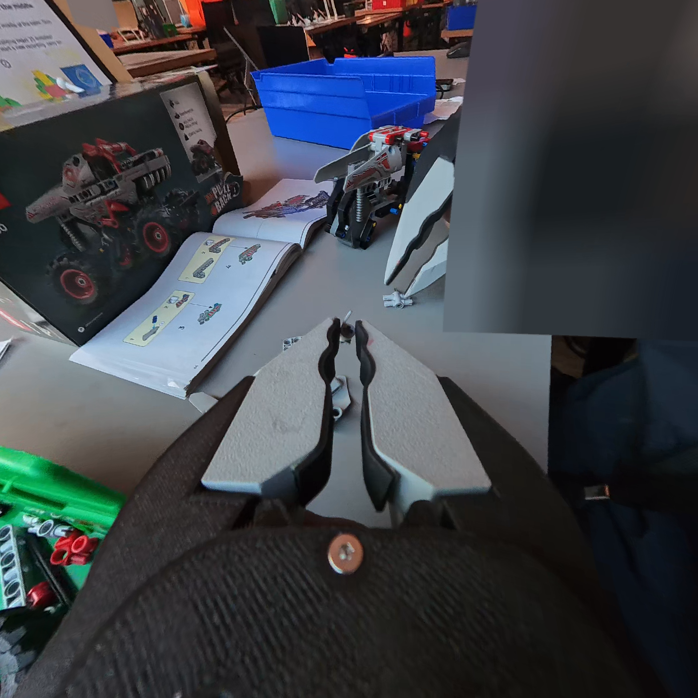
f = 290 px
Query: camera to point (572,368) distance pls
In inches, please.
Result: Roughly 42.3 in
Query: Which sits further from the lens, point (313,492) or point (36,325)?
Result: Point (36,325)
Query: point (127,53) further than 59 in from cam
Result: Yes
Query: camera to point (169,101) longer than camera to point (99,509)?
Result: Yes
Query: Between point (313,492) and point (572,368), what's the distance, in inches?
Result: Roughly 51.1 in
